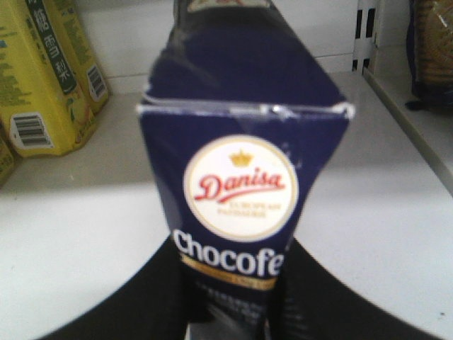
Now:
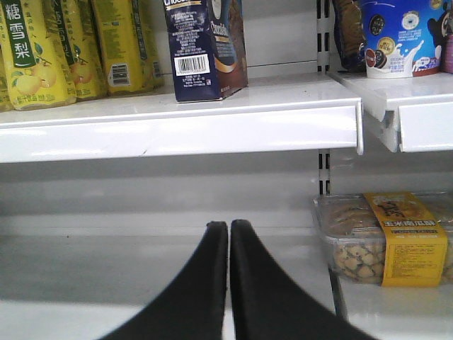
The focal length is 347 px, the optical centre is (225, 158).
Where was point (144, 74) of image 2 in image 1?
[76, 118]
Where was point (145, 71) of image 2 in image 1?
[76, 113]
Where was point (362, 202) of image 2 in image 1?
hidden
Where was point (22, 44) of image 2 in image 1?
out of view
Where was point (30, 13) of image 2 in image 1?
out of view
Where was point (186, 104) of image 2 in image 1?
out of view
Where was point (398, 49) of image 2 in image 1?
out of view
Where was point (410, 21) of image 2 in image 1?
out of view
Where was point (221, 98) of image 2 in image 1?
out of view
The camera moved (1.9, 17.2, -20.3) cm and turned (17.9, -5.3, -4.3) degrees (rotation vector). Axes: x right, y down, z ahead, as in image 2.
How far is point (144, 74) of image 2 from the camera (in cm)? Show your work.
Match in image 1: (76, 118)
Lens distortion: small
Corrected for the turn = (76, 118) rotated by (-17.9, 5.3, 4.3) degrees = (111, 217)
Parallax in y = 217 - 74 = 143 px
Pixels from centre = 217 - 158 = 59 px
Depth = (focal length * move down - pixels from centre * move ahead) / parallax = (347 * 17.2 - 59 * (-20.3)) / 143 = (5968.4 - (-1197.7)) / 143 = 7166.1 / 143 = 50.1 cm
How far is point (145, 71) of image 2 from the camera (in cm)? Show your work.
Match in image 1: (76, 113)
Lens distortion: small
Corrected for the turn = (76, 113) rotated by (-17.9, 5.3, 4.3) degrees = (112, 212)
Parallax in y = 212 - 71 = 141 px
Pixels from centre = 212 - 158 = 54 px
Depth = (focal length * move down - pixels from centre * move ahead) / parallax = (347 * 17.2 - 54 * (-20.3)) / 141 = (5968.4 - (-1096.2)) / 141 = 7064.6 / 141 = 50.1 cm
